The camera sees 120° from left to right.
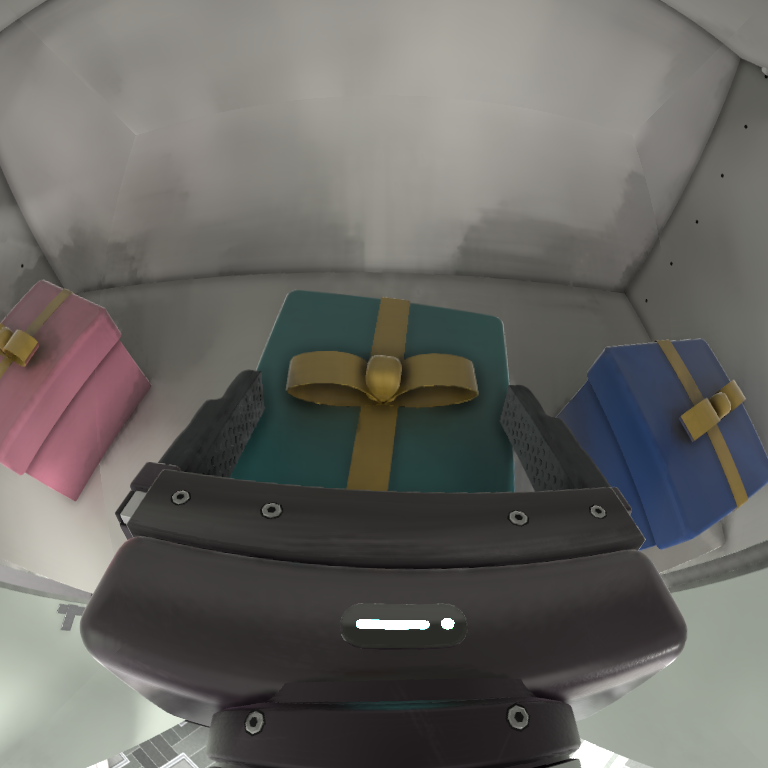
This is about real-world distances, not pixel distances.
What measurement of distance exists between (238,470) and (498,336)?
163mm

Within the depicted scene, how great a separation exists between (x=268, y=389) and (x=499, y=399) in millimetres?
122

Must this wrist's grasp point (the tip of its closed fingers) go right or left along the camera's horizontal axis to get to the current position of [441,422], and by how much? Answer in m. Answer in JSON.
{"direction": "right", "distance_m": 0.028}

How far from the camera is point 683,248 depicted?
0.30 meters

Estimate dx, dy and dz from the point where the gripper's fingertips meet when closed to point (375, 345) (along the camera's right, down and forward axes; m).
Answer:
(-0.005, -0.027, 0.039)

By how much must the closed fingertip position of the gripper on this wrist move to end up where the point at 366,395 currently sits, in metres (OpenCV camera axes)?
(-0.009, 0.000, 0.020)

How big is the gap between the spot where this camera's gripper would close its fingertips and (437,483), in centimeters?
4.6

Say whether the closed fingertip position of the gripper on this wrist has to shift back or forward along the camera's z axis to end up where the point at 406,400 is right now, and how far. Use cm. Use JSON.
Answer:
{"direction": "forward", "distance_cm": 2.1}

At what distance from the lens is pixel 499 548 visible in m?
0.06

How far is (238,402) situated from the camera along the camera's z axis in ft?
0.43

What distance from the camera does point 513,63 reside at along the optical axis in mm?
201

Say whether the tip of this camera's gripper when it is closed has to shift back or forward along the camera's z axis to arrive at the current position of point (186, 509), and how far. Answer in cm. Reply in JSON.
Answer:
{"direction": "back", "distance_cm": 9.9}

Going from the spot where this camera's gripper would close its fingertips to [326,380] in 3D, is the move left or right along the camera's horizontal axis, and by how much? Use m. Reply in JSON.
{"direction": "left", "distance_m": 0.026}

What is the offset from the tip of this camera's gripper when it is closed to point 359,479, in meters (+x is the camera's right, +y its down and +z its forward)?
(-0.011, 0.037, -0.004)

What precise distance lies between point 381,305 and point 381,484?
111 millimetres

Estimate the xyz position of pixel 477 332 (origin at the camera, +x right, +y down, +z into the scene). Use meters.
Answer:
(0.056, -0.031, 0.215)

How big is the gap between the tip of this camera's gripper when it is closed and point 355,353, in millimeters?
46

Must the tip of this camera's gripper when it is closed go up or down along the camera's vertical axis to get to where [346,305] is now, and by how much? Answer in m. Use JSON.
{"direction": "up", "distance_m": 0.054}

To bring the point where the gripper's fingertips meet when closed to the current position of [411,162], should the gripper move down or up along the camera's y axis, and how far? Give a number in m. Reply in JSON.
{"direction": "up", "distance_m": 0.202}

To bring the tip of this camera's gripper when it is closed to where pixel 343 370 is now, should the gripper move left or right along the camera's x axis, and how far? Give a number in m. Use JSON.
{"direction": "left", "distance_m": 0.019}
